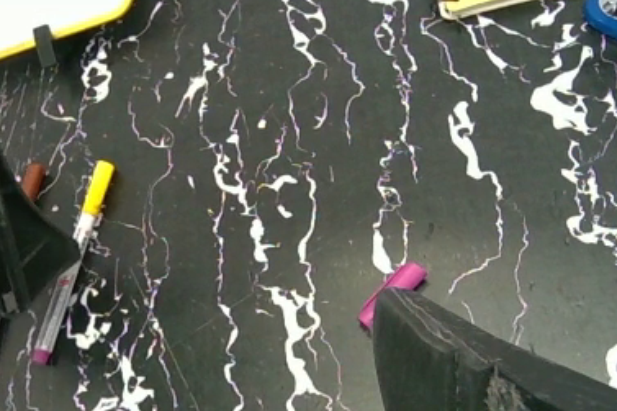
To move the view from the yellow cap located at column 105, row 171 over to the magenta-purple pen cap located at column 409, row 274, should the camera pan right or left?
Right.
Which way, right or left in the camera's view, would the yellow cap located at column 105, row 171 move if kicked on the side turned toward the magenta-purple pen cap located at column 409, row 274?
Left.
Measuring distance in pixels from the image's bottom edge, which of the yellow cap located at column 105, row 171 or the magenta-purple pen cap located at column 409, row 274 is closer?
The magenta-purple pen cap.
